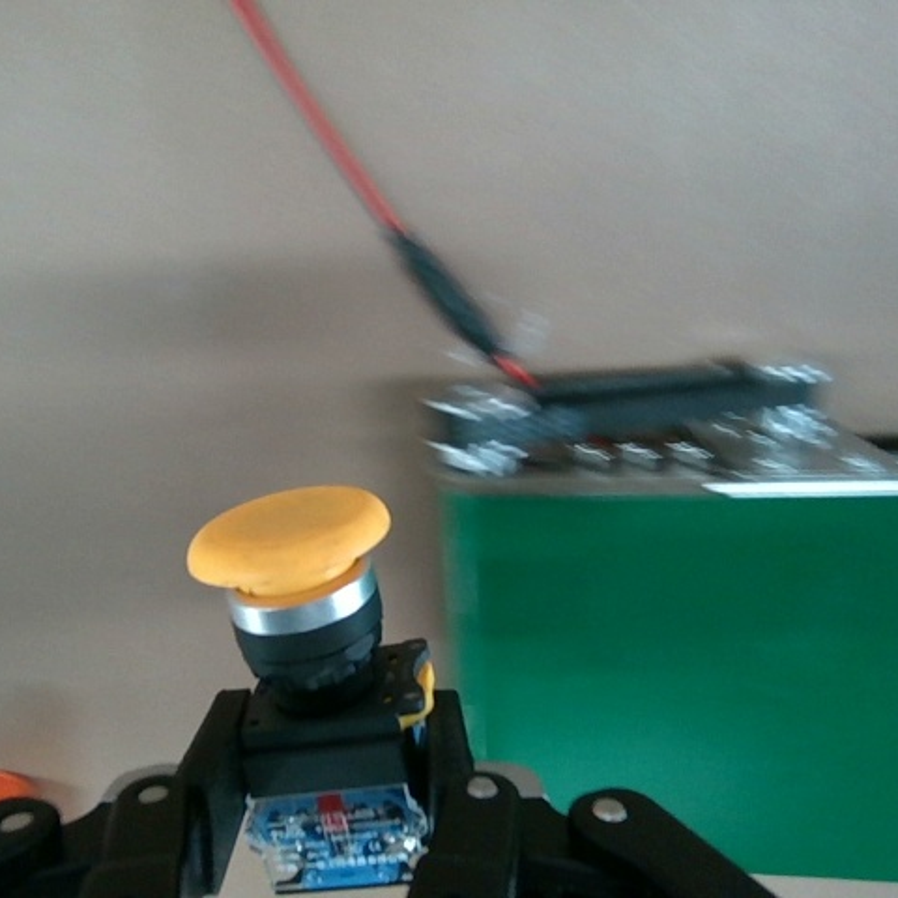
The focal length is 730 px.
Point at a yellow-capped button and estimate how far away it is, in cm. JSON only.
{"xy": [285, 543], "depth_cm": 12.9}
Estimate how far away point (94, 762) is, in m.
0.362
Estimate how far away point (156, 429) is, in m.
0.294
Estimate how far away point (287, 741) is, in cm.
13.5
